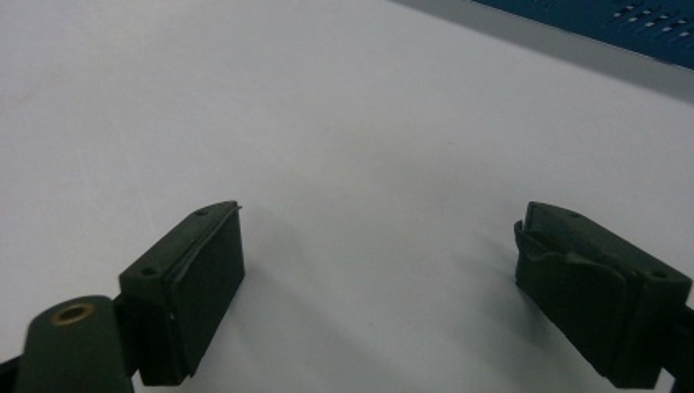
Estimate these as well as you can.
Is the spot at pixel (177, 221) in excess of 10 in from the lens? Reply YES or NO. NO.
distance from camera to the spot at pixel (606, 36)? Close to 0.161 m.
